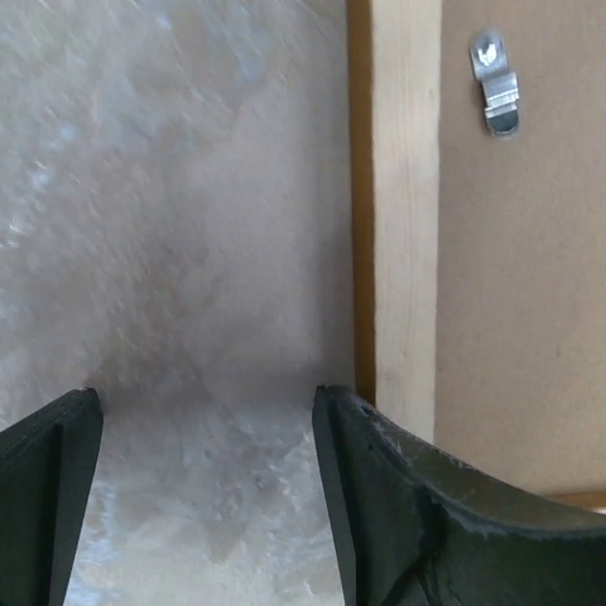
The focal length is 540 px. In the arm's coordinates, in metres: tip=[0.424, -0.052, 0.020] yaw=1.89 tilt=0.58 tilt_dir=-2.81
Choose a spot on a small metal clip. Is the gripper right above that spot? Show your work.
Small metal clip: pixel (495, 76)
Where the gripper would land: (210, 396)
Offset right in the picture ~ 0.067 m
Offset up in the picture ~ 0.083 m
Picture right, in the arm's axes = (cos(yaw), sin(yaw)) = (cos(1.89), sin(1.89)) = (-0.314, 0.949)
Picture up, in the arm's axes = (-sin(yaw), cos(yaw)) = (-0.949, -0.314)
Move = offset right * picture right + offset up * picture up = 0.067 * (-0.314, 0.949) + 0.083 * (-0.949, -0.314) = (-0.100, 0.038) m
Goal = tip + move = (0.424, -0.052) + (-0.100, 0.038) = (0.324, -0.014) m
Distance to move = sqrt((-0.100)**2 + 0.038**2) = 0.107 m
Lined up (within 0.02 m)? 0.107 >= 0.02, so no
